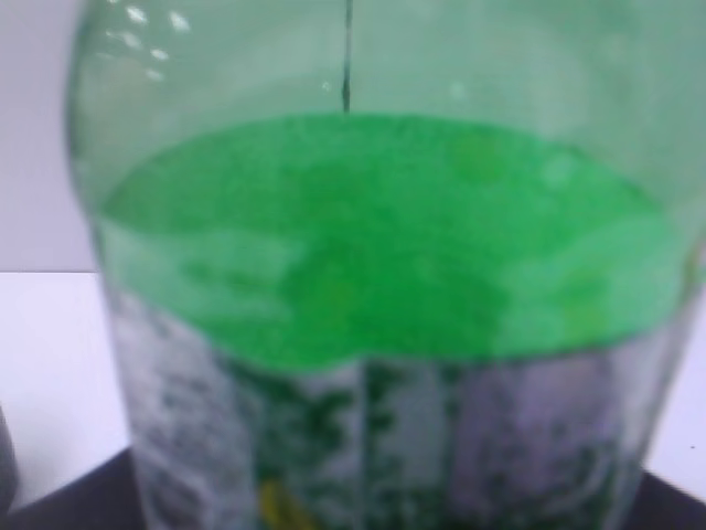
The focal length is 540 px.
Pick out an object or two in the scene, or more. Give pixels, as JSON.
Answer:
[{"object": "bottle", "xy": [375, 254]}]

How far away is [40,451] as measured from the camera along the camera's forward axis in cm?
20.3

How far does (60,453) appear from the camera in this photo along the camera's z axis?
0.671 ft

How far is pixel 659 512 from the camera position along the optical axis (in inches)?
2.53

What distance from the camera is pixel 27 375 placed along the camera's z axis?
23.8cm

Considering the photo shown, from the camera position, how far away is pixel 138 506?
2.61 inches

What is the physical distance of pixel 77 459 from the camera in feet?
0.665
